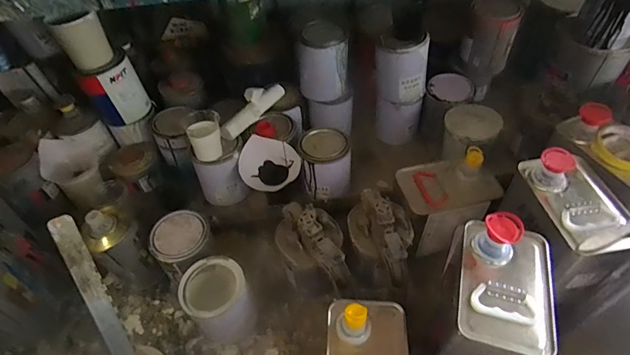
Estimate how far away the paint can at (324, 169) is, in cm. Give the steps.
Endpoints: (324, 128), (324, 201)
Real size ≈ 15.0 cm
Apparent size = 201 − 128 = 73 px
Focal length ≈ 390 px
Distance = focal length × real size ÷ apparent size = 390 × 15.0 ÷ 73 = 80.1 cm
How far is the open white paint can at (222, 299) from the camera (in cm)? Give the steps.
Endpoints: (217, 255), (217, 343)
Real size ≈ 15.4 cm
Apparent size = 343 − 255 = 88 px
Distance = focal length × real size ÷ apparent size = 390 × 15.4 ÷ 88 = 68.2 cm
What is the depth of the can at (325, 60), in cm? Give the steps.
Endpoints: (321, 19), (321, 102)
Real size ≈ 17.9 cm
Apparent size = 102 − 19 = 83 px
Distance = focal length × real size ÷ apparent size = 390 × 17.9 ÷ 83 = 84.1 cm
